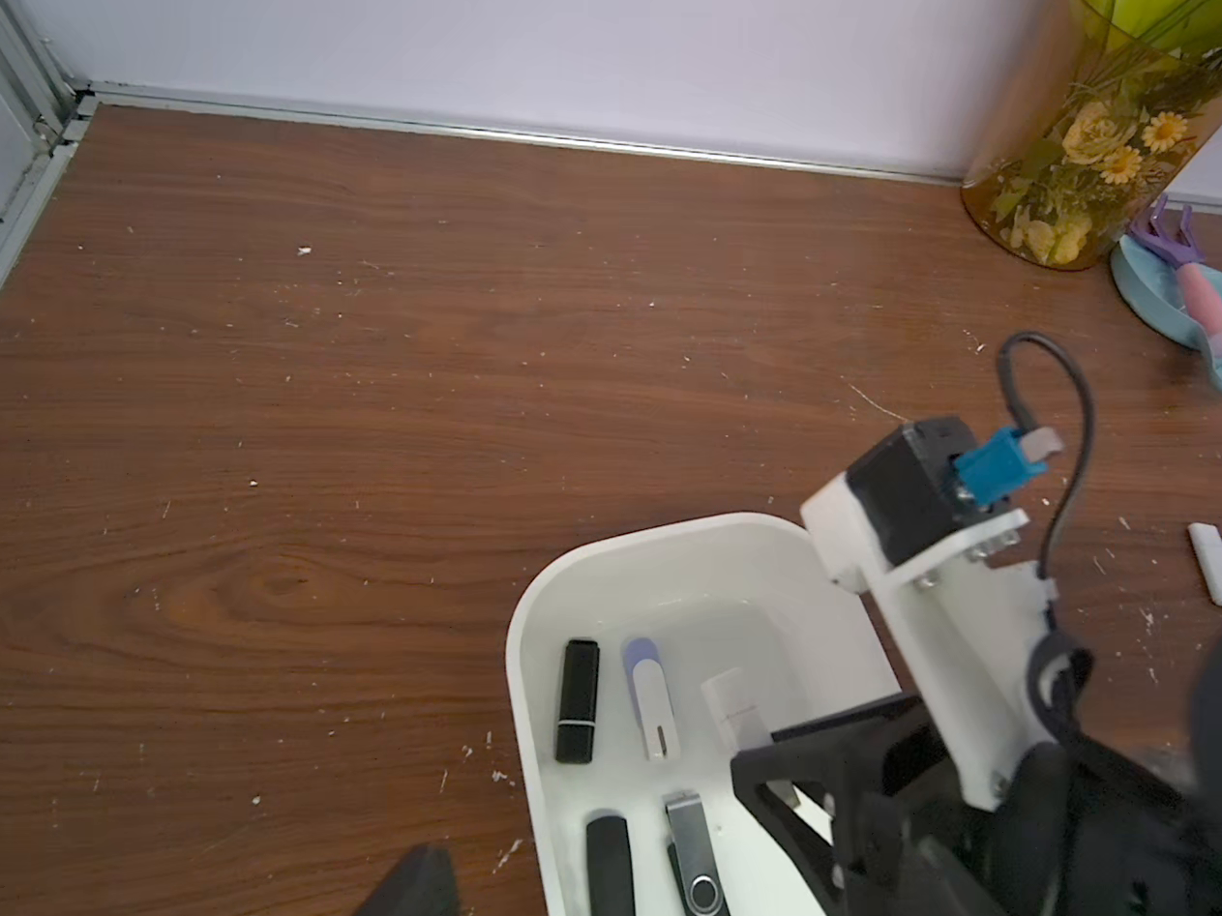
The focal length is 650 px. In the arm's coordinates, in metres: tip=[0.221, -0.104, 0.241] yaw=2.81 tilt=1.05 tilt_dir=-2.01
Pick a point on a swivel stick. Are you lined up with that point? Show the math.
Swivel stick: pixel (697, 868)
Where the gripper would land, going straight down: (580, 898)
Offset right in the picture ≈ 0.051 m
Offset up in the picture ≈ 0.011 m
Picture right, in the arm's axes = (cos(yaw), sin(yaw)) = (cos(2.81), sin(2.81)) = (-0.946, 0.326)
Picture up, in the arm's axes = (-sin(yaw), cos(yaw)) = (-0.326, -0.946)
Move = offset right × picture right + offset up × picture up = 0.051 × (-0.946, 0.326) + 0.011 × (-0.326, -0.946) = (-0.052, 0.006) m
New position = tip + move = (0.221, -0.104) + (-0.052, 0.006) = (0.169, -0.098) m
Length of the move = √((-0.052)² + 0.006²) = 0.052 m
Lined up (within 0.02 m)? 0.052 ≥ 0.02, so no
